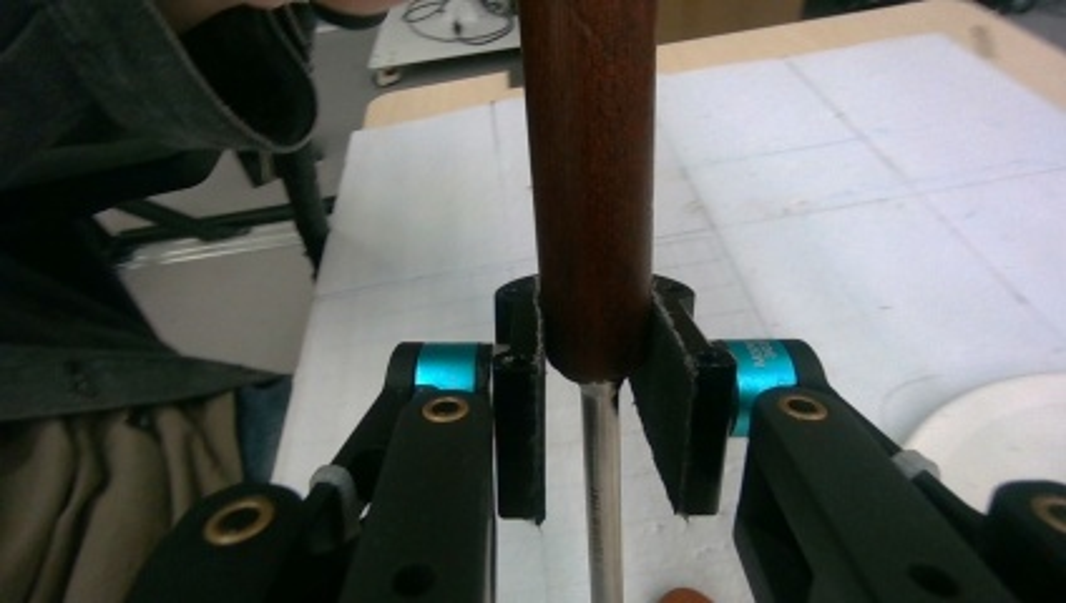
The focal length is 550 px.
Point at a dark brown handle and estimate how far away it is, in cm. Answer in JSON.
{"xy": [587, 36], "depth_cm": 6.9}
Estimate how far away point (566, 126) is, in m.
0.075
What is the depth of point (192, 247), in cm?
147.5
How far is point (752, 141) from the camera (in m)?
0.386
